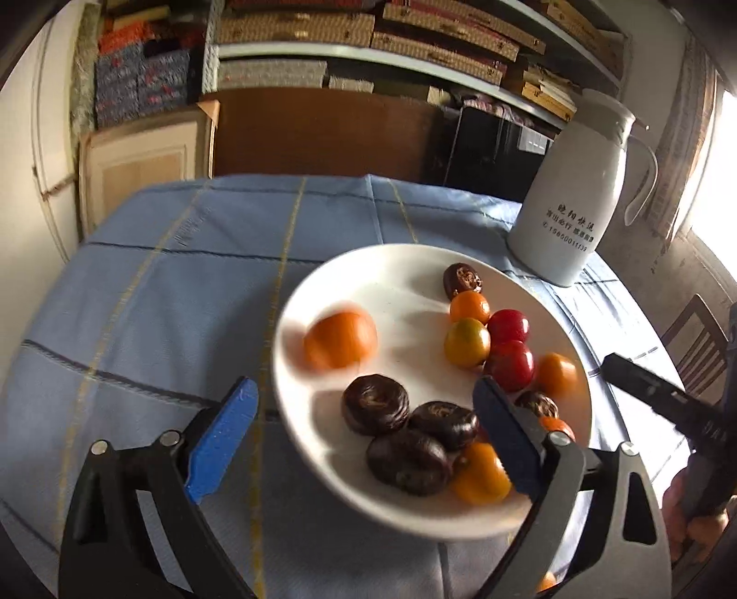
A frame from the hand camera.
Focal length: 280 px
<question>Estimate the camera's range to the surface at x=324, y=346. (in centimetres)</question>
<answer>16.8</answer>
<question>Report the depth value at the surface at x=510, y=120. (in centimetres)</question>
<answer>81.5</answer>
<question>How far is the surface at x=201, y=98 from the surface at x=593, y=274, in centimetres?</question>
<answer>124.5</answer>
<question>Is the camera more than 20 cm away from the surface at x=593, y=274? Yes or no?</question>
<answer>Yes.</answer>
